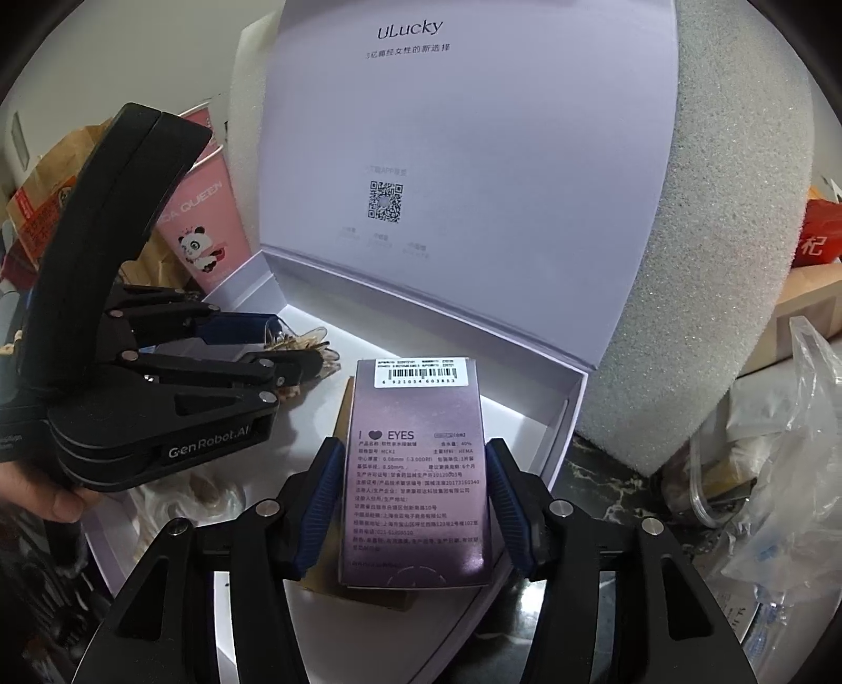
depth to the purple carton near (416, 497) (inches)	4.1
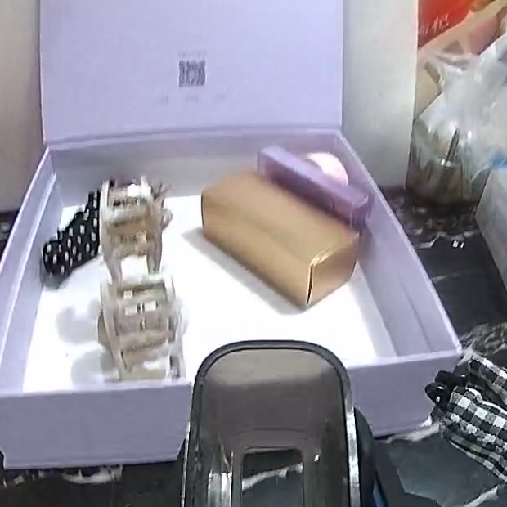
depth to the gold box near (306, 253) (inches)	11.3
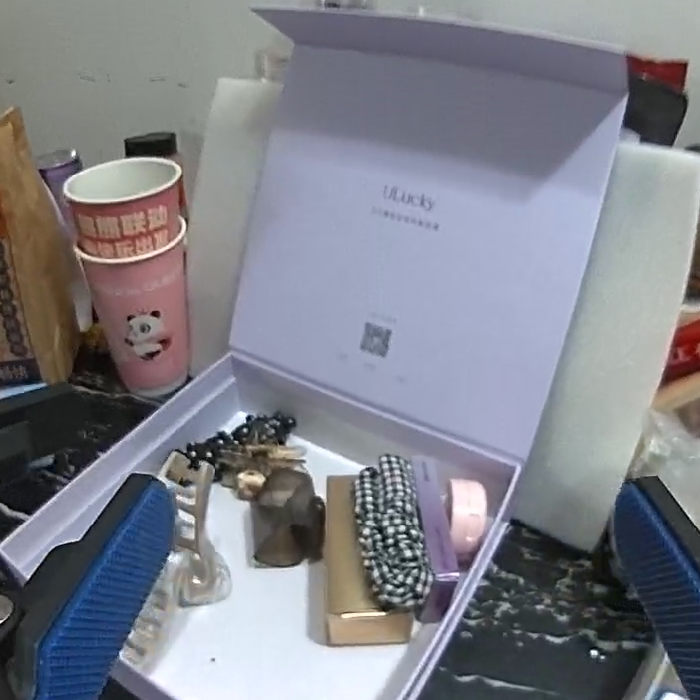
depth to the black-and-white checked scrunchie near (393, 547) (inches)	11.6
